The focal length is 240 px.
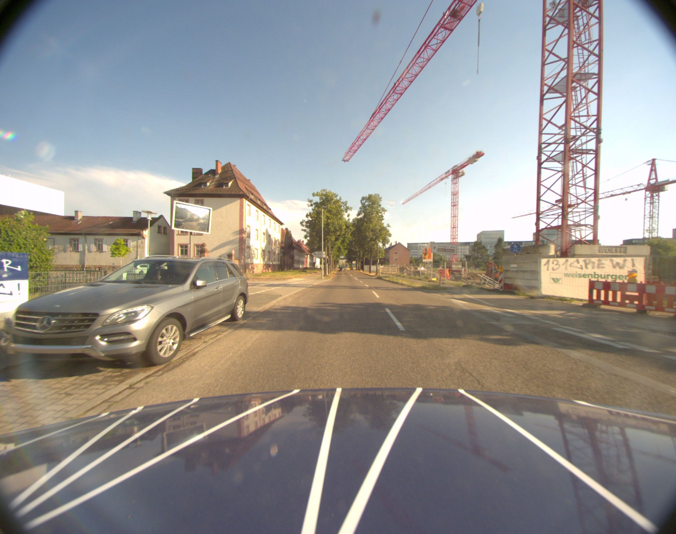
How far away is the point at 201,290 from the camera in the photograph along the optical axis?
15.2 feet

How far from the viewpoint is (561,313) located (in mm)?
8496

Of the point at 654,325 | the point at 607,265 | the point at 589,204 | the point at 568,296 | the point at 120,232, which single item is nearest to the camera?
the point at 654,325

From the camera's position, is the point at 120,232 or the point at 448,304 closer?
the point at 448,304

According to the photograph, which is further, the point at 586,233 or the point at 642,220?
the point at 642,220

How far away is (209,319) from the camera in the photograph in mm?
5058

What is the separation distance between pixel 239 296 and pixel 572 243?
1935 centimetres

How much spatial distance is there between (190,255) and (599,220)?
140 feet

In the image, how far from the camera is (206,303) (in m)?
4.93

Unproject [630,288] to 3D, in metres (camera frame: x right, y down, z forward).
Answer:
(10.23, 0.66, 8.34)

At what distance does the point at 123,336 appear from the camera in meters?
3.17

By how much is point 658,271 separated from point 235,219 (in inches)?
2427

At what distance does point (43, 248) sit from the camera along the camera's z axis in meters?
8.17

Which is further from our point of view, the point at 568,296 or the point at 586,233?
the point at 586,233

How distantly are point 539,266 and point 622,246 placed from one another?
5370 mm

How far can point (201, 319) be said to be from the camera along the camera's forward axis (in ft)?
15.5

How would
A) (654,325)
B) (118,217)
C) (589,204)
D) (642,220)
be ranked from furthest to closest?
1. (642,220)
2. (118,217)
3. (589,204)
4. (654,325)

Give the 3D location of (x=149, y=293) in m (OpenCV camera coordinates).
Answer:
(-3.28, 0.41, 4.09)

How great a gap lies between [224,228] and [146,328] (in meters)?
35.0

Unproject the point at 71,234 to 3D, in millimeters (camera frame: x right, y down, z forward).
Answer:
(-39316, -5160, 34774)

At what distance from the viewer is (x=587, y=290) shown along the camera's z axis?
32.0 ft

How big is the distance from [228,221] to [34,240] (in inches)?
1082

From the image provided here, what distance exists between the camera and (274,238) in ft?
168
